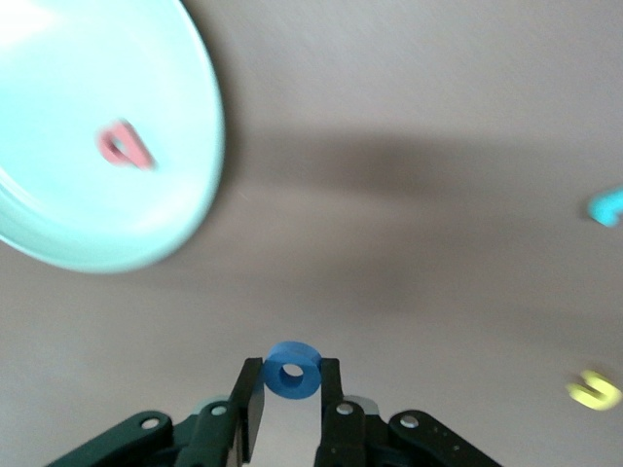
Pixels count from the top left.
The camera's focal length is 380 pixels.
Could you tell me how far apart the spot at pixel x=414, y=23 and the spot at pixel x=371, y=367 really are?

0.225 metres

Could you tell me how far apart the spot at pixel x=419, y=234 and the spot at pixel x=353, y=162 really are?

0.061 metres

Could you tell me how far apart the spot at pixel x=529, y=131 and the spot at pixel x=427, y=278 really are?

0.105 metres

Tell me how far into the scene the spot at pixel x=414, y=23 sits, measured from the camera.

Maybe 0.194 metres.

